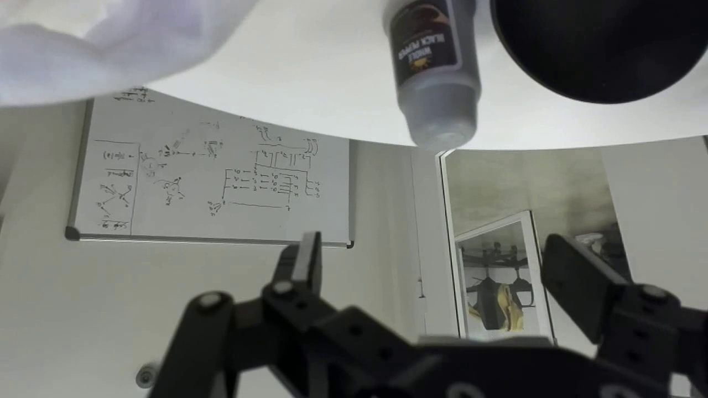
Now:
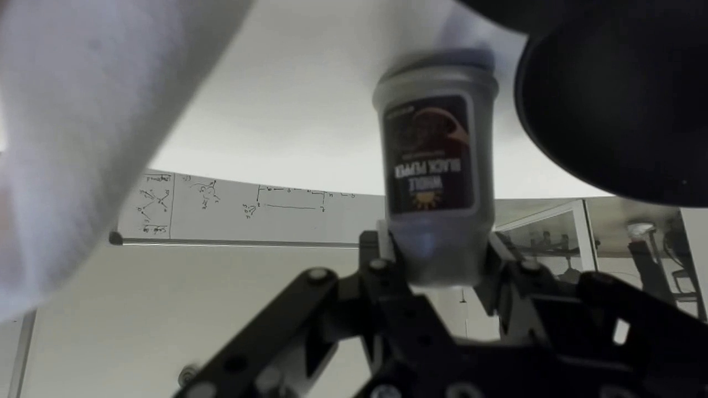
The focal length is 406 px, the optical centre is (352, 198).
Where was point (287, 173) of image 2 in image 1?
[292, 108]
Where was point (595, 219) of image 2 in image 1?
[542, 229]
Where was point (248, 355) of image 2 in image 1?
on the gripper
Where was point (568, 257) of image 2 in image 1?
[517, 268]
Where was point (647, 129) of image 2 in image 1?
[576, 38]
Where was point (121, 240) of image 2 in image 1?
[79, 235]
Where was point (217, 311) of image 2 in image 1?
[178, 308]
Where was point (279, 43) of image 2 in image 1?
out of view
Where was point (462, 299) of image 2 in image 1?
[422, 295]
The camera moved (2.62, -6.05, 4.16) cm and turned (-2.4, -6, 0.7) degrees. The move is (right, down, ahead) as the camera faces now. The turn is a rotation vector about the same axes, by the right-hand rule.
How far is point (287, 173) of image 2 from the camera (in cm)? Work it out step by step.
In image 1: (292, 108)
Lens distortion: small
Corrected for the turn = (292, 108) rotated by (2.4, 6, -0.7) degrees = (333, 91)
Parallax in y = 91 - 173 = -82 px
Pixels from centre = 91 - 198 = -107 px
Depth = (focal length * move down - pixels from centre * move ahead) / parallax = (406 * (-6.05) - (-107) * 4.16) / (-82) = (-2456.3 - (-445.12)) / (-82) = -2011.18 / (-82) = 24.5 cm
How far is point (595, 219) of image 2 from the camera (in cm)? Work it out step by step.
In image 1: (542, 229)
Lens distortion: small
Corrected for the turn = (542, 229) rotated by (2.4, 6, -0.7) degrees = (596, 210)
Parallax in y = 210 - 219 = -9 px, too small to triangulate
Estimated depth ≈ 348.3 cm
